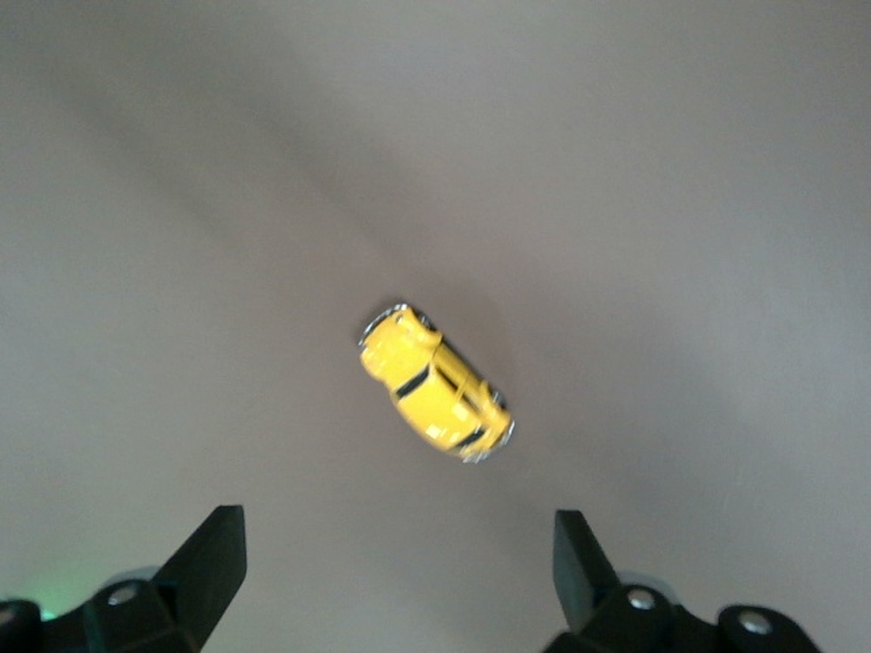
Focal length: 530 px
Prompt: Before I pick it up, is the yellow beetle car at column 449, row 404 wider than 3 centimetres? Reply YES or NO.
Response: YES.

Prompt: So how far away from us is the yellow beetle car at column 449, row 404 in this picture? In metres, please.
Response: 0.307 metres.

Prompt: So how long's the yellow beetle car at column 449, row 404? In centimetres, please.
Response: 11.4 centimetres.

